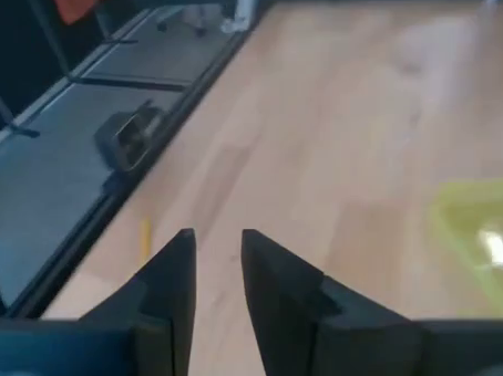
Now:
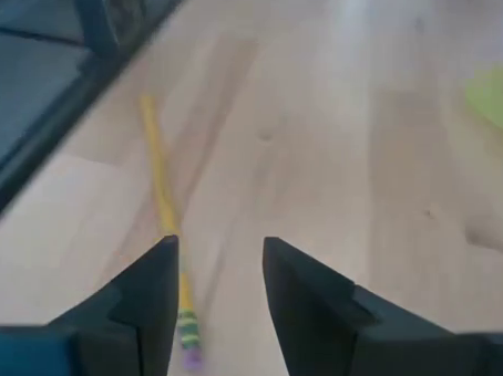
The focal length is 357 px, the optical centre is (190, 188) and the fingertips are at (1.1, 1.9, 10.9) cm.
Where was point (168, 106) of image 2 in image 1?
[167, 219]
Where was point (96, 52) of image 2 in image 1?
[116, 174]
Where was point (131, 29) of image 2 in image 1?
[142, 153]
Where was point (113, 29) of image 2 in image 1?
[123, 161]
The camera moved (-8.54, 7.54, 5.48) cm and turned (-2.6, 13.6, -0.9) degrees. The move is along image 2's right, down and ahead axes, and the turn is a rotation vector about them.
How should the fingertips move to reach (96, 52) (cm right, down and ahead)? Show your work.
Same point in image 1: (116, 174)
Lens distortion: small
Without the rotation = (116, 174) rotated by (2.6, -13.6, 0.9) degrees = (21, 154)
Disparity in y = 154 − 52 = 102 px
Pixels from centre = 154 − 188 = -34 px
Depth = (focal length × move down − pixels from centre × move ahead) / disparity = (357 × 7.54 − (-34) × 5.48) / 102 = (2691.78 − (-186.32)) / 102 = 2878.1 / 102 = 28.2 cm
Right of the camera ≈ -7.4 cm
Down from the camera ≈ -10.9 cm
Offset = (right, down, depth) − fingertips = (-7.4, -10.9, 28.2) − (1.1, 1.9, 10.9) = (-8.5, -12.8, 17.3) cm
Between the fingers? no
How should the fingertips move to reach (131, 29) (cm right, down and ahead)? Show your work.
Same point in image 1: (142, 153)
Lens distortion: small
Without the rotation = (142, 153) rotated by (2.6, -13.6, 0.9) degrees = (51, 132)
Disparity in y = 132 − 29 = 103 px
Pixels from centre = 132 − 188 = -56 px
Depth = (focal length × move down − pixels from centre × move ahead) / disparity = (357 × 7.54 − (-56) × 5.48) / 103 = (2691.78 − (-306.88)) / 103 = 2998.66 / 103 = 29.1 cm
Right of the camera = (x − centre x) × depth / focal length = (131 − 190) × 29.1 / 357 = -4.8 cm
Down from the camera = (y − centre y) × depth / focal length = (29 − 188) × 29.1 / 357 = -13.0 cm
Offset = (right, down, depth) − fingertips = (-4.8, -13.0, 29.1) − (1.1, 1.9, 10.9) = (-5.9, -14.9, 18.2) cm
Between the fingers? no
